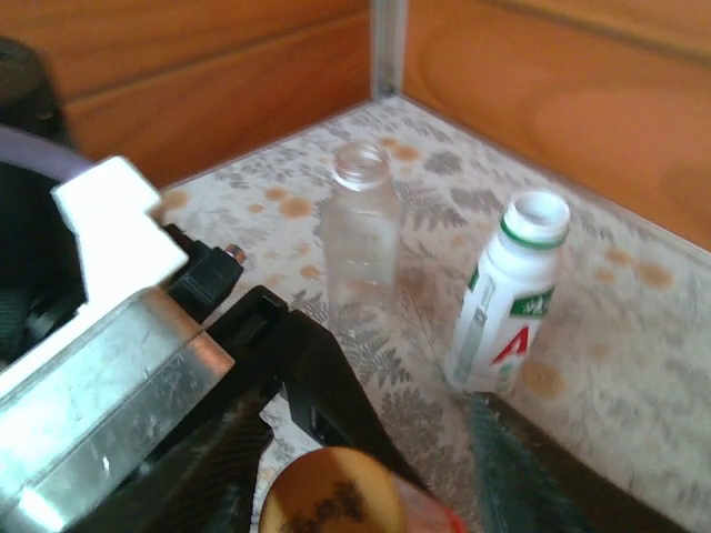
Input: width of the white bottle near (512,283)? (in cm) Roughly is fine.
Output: 5cm
